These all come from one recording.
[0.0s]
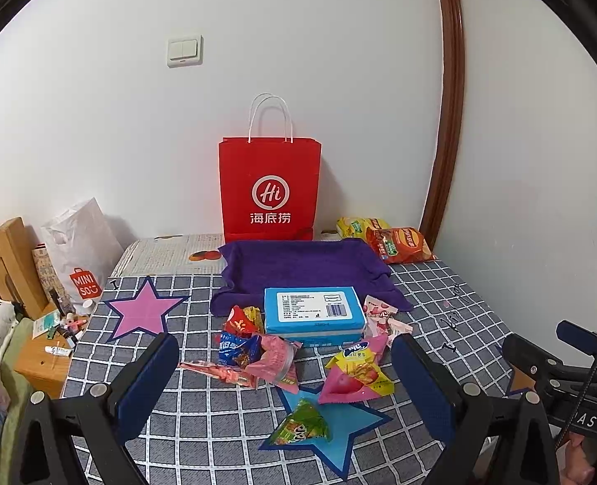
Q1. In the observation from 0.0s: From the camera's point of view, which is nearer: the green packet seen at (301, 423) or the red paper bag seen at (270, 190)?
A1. green packet

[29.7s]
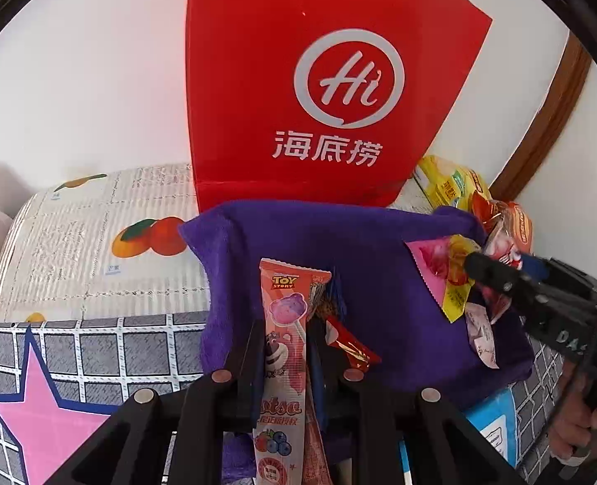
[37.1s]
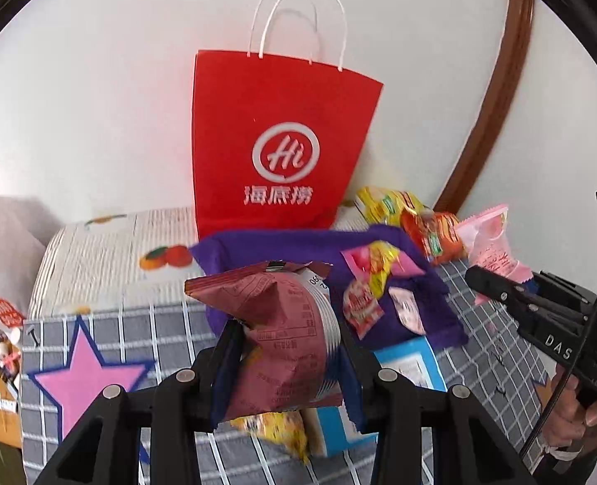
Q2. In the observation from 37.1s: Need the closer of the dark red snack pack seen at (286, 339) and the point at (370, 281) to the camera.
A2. dark red snack pack seen at (286, 339)

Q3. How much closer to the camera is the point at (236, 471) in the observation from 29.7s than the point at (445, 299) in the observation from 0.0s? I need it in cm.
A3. 42.0

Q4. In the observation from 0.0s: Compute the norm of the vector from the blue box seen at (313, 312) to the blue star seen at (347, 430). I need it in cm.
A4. 18.3

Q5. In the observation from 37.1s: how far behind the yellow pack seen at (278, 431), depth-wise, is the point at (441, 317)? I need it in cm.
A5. 16.3

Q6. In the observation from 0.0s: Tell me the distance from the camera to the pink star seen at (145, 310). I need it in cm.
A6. 41.0

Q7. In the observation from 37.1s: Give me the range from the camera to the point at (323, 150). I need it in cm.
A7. 31.2

